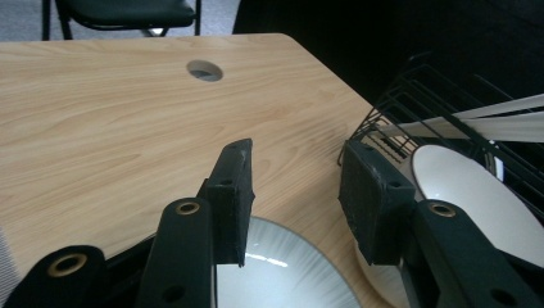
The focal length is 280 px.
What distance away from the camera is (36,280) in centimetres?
5.1

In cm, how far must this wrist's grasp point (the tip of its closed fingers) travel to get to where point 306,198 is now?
18.8

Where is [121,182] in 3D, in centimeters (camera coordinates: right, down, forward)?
(-12.7, 2.4, 23.3)

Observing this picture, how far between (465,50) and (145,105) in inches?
45.75

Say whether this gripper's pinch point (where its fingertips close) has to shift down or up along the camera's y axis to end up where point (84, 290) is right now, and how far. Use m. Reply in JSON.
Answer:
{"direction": "down", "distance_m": 0.017}

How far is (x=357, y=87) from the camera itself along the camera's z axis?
4.436 ft

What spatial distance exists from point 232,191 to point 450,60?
126.1cm

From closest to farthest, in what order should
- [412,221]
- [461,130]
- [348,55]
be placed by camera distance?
[412,221] → [461,130] → [348,55]

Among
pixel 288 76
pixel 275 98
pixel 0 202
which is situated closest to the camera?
pixel 0 202

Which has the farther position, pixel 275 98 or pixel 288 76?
pixel 288 76

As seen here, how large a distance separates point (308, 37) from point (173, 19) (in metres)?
0.81

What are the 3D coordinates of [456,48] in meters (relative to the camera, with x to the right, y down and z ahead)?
(0.691, -0.400, 1.036)

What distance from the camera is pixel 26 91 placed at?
25.8 cm

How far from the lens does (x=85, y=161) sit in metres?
0.23

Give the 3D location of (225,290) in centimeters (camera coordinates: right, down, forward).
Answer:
(-3.3, 9.7, 19.7)

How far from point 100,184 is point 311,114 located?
0.911ft

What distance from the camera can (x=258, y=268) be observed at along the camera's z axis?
0.694 feet

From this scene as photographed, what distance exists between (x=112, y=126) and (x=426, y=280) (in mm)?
284

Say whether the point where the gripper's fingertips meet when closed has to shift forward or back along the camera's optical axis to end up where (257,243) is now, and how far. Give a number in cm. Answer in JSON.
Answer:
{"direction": "forward", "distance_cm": 9.8}

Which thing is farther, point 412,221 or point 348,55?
point 348,55

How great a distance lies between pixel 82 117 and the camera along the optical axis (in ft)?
0.86

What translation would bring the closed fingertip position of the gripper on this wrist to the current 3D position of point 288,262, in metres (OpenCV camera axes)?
(0.003, 0.075, 0.100)

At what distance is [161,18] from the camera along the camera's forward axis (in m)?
0.83

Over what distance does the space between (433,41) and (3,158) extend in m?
1.29

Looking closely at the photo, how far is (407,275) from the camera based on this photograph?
7.2 centimetres

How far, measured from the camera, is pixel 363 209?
86 mm

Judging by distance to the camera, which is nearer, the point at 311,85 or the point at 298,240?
the point at 298,240
